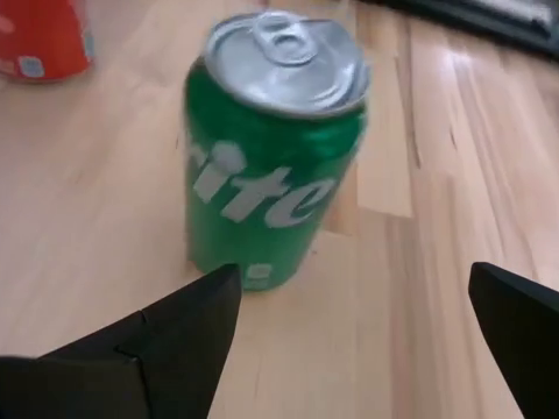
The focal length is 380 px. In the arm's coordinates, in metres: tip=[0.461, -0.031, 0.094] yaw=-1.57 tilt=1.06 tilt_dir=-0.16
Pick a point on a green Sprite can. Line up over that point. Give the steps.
Green Sprite can: pixel (275, 153)
Spot straight below the gripper: (288, 371)
Error right in the picture ≈ -0.030 m
Error up in the picture ≈ 0.032 m
Picture right, in the arm's axes = (cos(yaw), sin(yaw)) = (cos(-1.57), sin(-1.57)) = (0.001, -1.000)
Picture up, in the arm's axes = (-sin(yaw), cos(yaw)) = (1.000, 0.001)
Move = error right * picture right + error up * picture up = -0.030 * (0.001, -1.000) + 0.032 * (1.000, 0.001) = (0.032, 0.030) m
Goal = tip + move = (0.461, -0.031) + (0.032, 0.030) = (0.493, -0.001) m
Distance to move = sqrt(0.032^2 + 0.030^2) = 0.044 m
Lined up before moving (within 0.02 m)? 0.044 >= 0.02, so no
